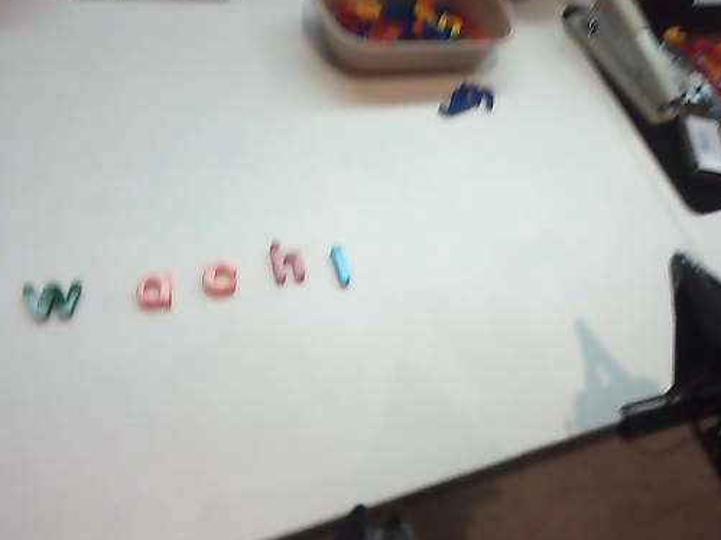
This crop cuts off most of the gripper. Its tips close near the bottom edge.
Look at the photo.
How far do I need to slide sideways to line up with the green letter @ <51, 299>? My estimate is 0.232 m left.
In the direction the gripper is pointing, how far off is the green letter @ <51, 299>? 0.280 m from the fingertips.
